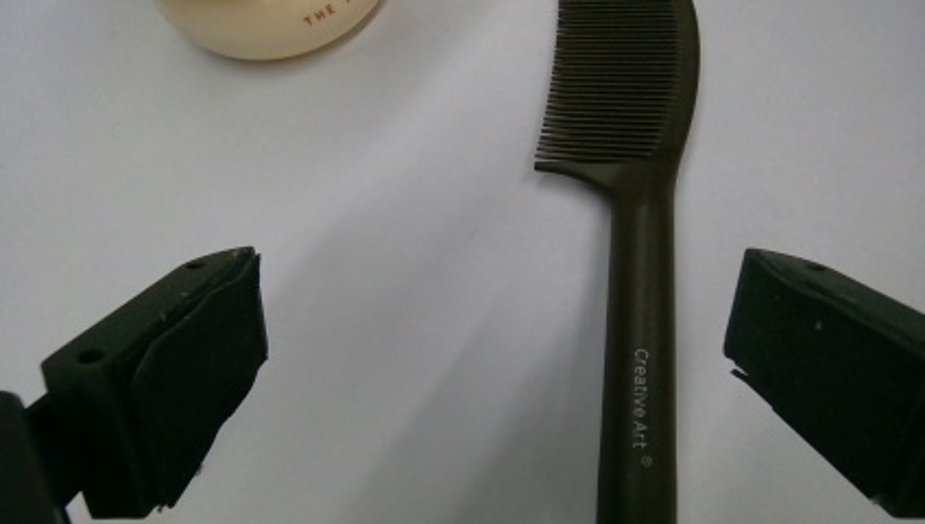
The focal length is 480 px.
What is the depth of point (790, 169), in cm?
15.9
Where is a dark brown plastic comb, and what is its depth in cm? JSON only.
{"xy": [627, 40], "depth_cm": 17.5}
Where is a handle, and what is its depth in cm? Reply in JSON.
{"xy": [638, 474], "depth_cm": 11.5}
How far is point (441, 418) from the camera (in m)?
0.141
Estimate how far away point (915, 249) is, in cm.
14.7
